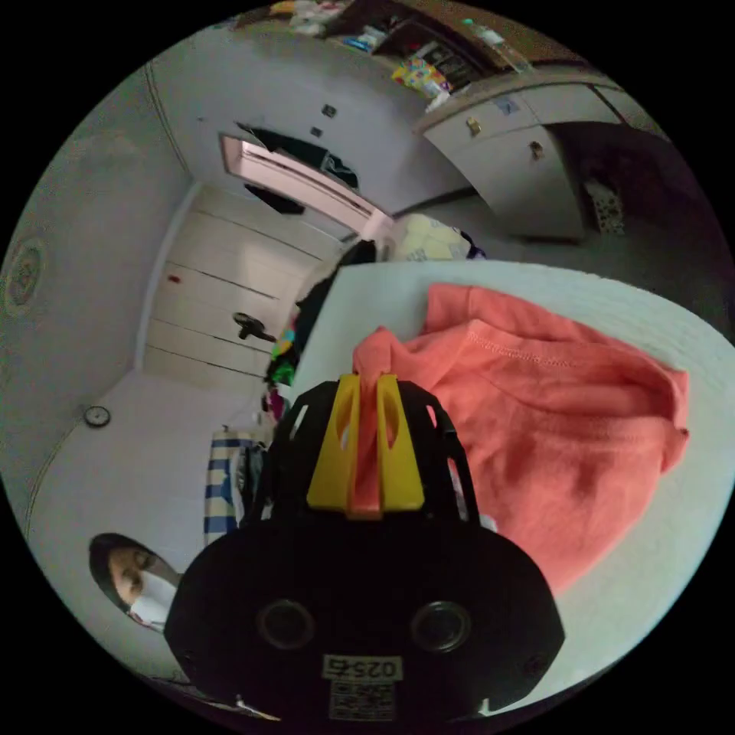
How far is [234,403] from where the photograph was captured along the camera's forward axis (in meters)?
3.23

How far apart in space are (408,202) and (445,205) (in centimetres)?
42.8

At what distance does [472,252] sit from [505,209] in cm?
38.4

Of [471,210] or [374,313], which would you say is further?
[471,210]

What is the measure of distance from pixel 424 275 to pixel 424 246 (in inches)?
20.26

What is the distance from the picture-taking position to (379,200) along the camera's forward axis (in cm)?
183.6

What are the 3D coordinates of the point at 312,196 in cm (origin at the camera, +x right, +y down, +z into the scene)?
(-77.3, -238.6, 226.7)

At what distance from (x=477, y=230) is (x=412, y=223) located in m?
0.77

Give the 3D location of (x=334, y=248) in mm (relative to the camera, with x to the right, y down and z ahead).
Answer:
(-620, -2158, 3329)

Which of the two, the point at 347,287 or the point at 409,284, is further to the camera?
the point at 347,287

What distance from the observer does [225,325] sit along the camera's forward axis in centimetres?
294.3

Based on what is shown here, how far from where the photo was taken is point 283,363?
1.51m

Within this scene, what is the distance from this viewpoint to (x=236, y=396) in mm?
3381

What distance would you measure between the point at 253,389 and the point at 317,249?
2.66 metres

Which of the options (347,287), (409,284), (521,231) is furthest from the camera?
(521,231)

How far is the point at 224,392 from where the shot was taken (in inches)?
130.21

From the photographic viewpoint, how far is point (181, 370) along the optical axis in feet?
9.12

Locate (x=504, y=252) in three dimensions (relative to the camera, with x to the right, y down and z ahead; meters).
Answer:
(0.769, -0.694, 0.976)

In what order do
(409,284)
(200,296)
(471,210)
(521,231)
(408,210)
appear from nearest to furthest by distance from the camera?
(409,284) → (521,231) → (471,210) → (408,210) → (200,296)

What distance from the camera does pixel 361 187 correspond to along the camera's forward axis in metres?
1.69

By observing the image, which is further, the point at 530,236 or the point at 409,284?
the point at 530,236

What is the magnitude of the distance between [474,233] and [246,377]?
3786 mm

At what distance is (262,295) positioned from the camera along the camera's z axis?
3.10 metres
